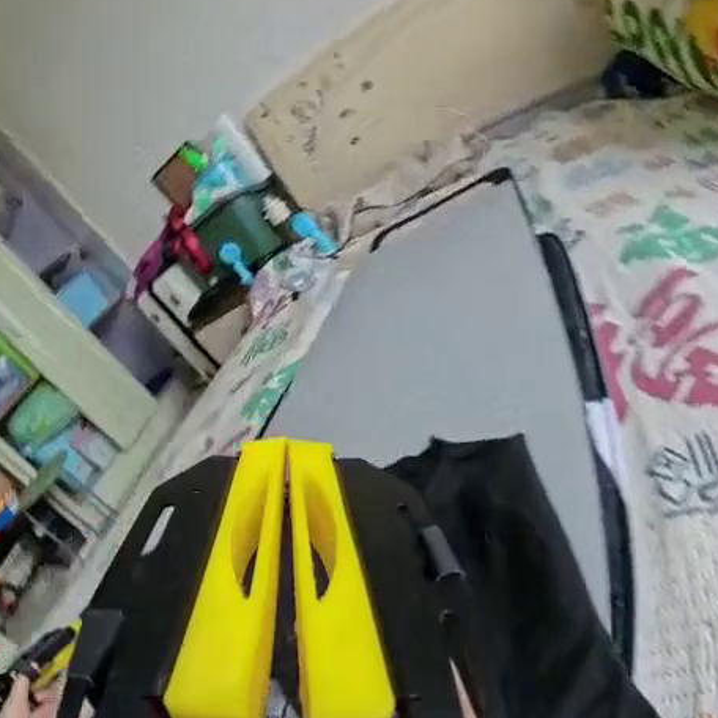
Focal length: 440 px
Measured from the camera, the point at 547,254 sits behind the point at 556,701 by 0.69 m.
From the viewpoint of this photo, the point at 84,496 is 3.10 m away.
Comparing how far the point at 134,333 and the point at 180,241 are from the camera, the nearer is the point at 180,241.
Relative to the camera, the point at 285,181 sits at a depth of 2.99 m.
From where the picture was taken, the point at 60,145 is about 3.16 m away.
